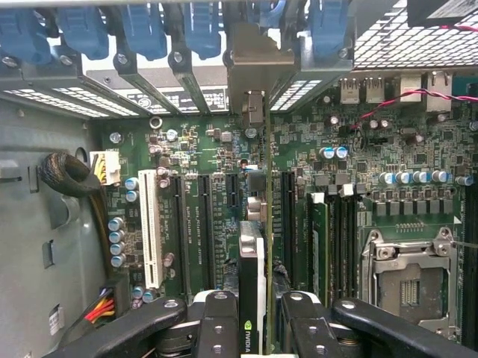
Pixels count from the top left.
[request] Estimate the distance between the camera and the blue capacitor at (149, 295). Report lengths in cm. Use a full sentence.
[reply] The blue capacitor at (149, 295) is at a depth of 21.9 cm.
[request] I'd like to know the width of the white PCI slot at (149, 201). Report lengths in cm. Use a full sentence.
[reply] The true width of the white PCI slot at (149, 201) is 1.3 cm.
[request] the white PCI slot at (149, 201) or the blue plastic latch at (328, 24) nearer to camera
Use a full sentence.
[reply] Weighing the white PCI slot at (149, 201) against the blue plastic latch at (328, 24) for camera distance, the nearer is the blue plastic latch.
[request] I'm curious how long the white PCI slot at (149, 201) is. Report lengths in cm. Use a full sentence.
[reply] End to end, the white PCI slot at (149, 201) spans about 8.6 cm.
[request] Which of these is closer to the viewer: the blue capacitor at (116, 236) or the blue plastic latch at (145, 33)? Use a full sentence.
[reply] The nearer to the camera, of the blue capacitor at (116, 236) and the blue plastic latch at (145, 33), is the blue plastic latch.
